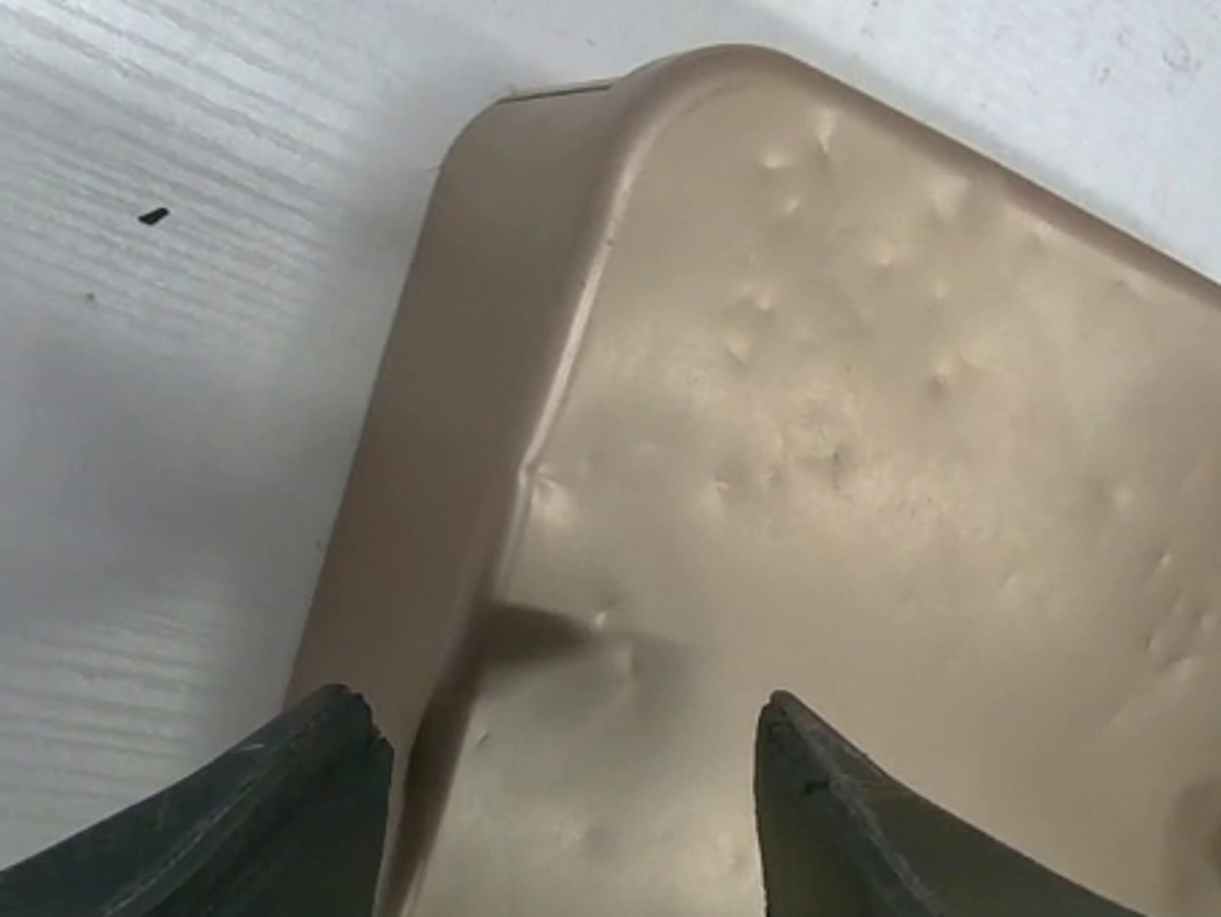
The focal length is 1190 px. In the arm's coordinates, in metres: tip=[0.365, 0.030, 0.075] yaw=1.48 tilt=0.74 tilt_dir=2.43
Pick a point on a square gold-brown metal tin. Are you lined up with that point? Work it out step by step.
Square gold-brown metal tin: at (825, 433)
Spot straight below the gripper: (536, 695)
Error right in the image ≈ 0.043 m
Error up in the image ≈ 0.031 m
Image right, in the arm's axes = (cos(yaw), sin(yaw)) = (cos(1.48), sin(1.48)) = (0.091, 0.996)
Image up, in the arm's axes = (-sin(yaw), cos(yaw)) = (-0.996, 0.091)
Move = error right × image right + error up × image up = 0.043 × (0.091, 0.996) + 0.031 × (-0.996, 0.091) = (-0.027, 0.046) m
New position = tip + move = (0.365, 0.030) + (-0.027, 0.046) = (0.338, 0.076) m
Distance to move = √((-0.027)² + 0.046²) = 0.053 m
Lined up (within 0.02 m)? 0.053 ≥ 0.02, so no
